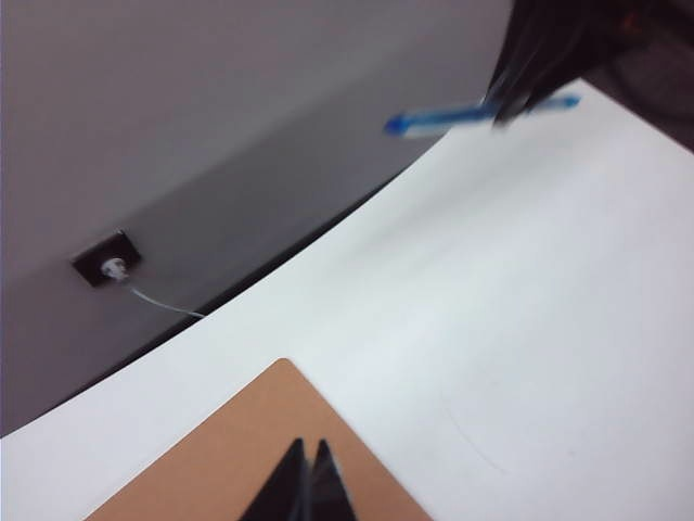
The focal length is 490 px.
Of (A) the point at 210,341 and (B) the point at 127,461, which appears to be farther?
(A) the point at 210,341

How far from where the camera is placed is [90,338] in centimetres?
89.3

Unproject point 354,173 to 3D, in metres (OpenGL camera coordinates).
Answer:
(-0.005, 0.199, -1.101)

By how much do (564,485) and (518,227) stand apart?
217 millimetres

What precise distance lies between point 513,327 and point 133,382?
303mm

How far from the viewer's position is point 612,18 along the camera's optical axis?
230 mm

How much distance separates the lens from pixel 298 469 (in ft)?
0.287

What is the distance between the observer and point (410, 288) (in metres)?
0.423

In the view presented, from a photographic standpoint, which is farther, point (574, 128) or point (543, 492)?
point (574, 128)

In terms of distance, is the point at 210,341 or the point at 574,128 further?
the point at 574,128

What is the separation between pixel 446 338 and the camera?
400 millimetres

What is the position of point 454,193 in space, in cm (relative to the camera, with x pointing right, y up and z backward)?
(9.5, 6.5, -47.2)

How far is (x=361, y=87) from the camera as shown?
92.4 centimetres

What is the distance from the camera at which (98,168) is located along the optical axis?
666 mm

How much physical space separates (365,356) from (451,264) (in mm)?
115

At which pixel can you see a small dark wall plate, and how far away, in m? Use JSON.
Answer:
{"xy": [107, 262], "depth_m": 0.787}

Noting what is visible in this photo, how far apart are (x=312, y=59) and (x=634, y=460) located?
2.279 feet

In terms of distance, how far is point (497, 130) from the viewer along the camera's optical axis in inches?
20.20
